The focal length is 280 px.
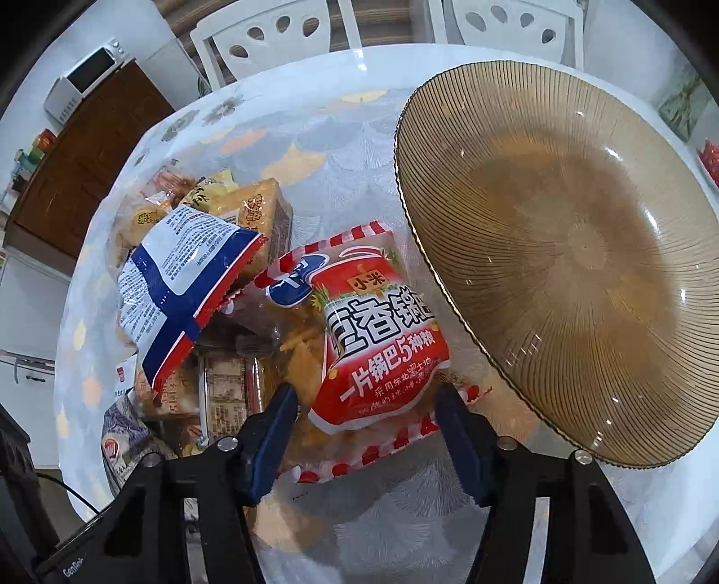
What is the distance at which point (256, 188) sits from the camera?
0.167 meters

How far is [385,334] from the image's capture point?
10.3 cm

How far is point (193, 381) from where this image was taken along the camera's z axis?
0.478 ft

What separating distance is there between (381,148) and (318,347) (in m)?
0.173

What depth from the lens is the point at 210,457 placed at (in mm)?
67

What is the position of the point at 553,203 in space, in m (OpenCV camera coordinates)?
(0.143, -0.084, 0.158)

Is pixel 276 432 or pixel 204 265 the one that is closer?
pixel 276 432

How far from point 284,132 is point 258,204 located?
12.9 cm

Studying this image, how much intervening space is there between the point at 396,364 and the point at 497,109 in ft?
0.627

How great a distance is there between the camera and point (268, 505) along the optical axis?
147mm

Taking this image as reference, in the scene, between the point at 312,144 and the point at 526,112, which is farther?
the point at 312,144

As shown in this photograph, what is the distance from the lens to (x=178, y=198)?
0.700ft

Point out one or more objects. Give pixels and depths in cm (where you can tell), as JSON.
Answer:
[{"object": "microwave", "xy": [85, 76]}, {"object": "red rice-crust snack bag", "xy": [377, 332], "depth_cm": 10.3}, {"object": "ribbed amber glass plate", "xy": [584, 251]}, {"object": "brown cabinet", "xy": [90, 152]}]

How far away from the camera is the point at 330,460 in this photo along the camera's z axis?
106 millimetres

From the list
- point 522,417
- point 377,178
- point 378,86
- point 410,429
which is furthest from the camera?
point 378,86

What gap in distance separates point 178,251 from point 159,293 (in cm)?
2.6

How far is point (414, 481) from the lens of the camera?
0.137 meters

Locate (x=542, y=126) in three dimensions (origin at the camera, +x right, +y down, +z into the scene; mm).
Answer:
(140, -147, 142)
